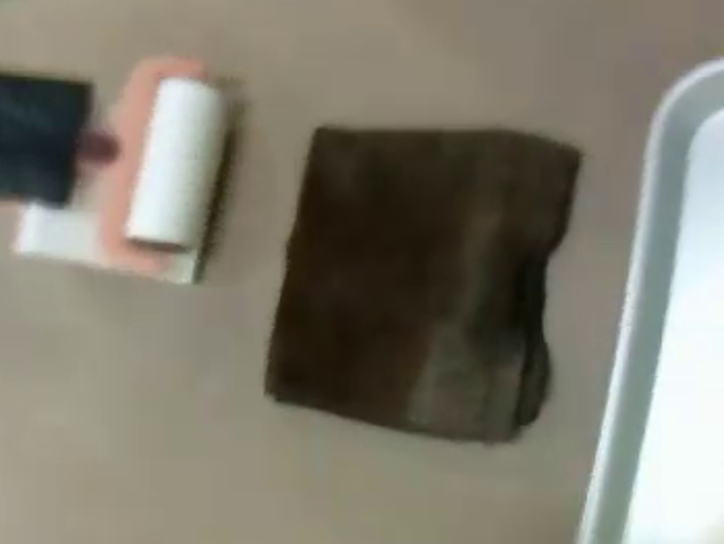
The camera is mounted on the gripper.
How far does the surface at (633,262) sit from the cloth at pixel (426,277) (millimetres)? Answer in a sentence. The distance of the cloth at pixel (426,277) from the surface at (633,262) is about 112 mm.
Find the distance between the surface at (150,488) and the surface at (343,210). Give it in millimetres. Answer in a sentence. Measured in 3D, the distance from the surface at (150,488) to the surface at (343,210) is 230 mm.
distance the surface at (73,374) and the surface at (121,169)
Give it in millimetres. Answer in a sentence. The vector from the surface at (73,374) to the surface at (121,169) has a length of 177 mm.
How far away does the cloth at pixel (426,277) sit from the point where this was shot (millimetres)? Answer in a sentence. The cloth at pixel (426,277) lies at roughly 396 mm from the camera.
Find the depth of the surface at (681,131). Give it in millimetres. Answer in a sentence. The surface at (681,131) appears at a camera distance of 342 mm.
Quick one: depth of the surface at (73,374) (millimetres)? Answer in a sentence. From the lens, the surface at (73,374) is about 544 mm away.
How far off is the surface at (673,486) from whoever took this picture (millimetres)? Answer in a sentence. From the viewpoint of this photo, the surface at (673,486) is 322 mm away.
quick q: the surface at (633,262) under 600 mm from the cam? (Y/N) Y
